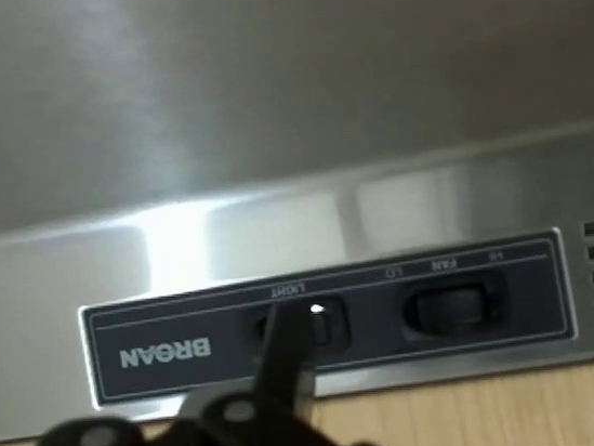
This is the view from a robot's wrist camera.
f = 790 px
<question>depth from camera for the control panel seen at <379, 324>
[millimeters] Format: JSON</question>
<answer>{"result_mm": 224}</answer>
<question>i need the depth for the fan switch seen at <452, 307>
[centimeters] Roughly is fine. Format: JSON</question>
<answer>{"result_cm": 21}</answer>
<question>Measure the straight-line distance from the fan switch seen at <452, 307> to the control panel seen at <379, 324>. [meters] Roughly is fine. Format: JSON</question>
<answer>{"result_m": 0.02}</answer>
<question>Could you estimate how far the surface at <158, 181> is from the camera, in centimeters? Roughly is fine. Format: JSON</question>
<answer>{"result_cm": 23}</answer>
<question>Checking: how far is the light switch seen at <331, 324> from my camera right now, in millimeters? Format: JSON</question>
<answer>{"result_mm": 228}</answer>
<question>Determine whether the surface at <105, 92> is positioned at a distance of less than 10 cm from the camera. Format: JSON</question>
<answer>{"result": false}</answer>
